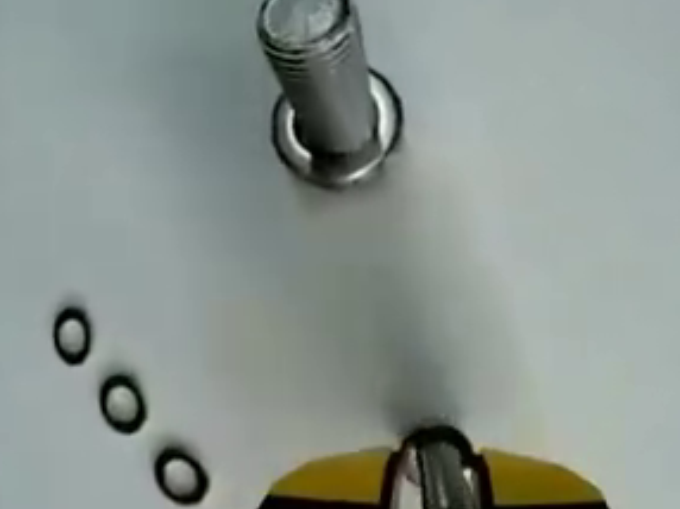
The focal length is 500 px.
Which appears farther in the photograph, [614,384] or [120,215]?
[120,215]

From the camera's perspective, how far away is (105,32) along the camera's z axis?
176mm

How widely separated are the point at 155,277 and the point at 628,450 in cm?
15.5

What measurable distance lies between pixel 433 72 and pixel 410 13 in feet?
0.084

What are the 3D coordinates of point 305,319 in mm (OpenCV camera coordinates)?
(-10, 19, 145)

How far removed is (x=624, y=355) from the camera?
12.9cm

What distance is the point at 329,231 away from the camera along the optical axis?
0.148 m

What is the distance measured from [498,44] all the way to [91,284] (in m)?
0.158

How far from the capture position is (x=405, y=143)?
5.87 inches

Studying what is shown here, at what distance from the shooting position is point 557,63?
14.7cm

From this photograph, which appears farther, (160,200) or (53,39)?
(53,39)

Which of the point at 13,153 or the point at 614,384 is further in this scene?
the point at 13,153

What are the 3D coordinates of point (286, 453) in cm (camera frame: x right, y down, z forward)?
(-1.7, 5.8, 14.0)

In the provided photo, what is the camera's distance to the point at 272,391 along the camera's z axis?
14.3 cm

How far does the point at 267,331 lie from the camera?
0.146 metres

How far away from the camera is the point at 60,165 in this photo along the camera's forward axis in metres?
0.168

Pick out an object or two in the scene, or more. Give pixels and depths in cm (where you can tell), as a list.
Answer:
- large upright bolt (324, 96): 10.2 cm
- washers (122, 405): 14.9 cm
- small bolt (445, 491)
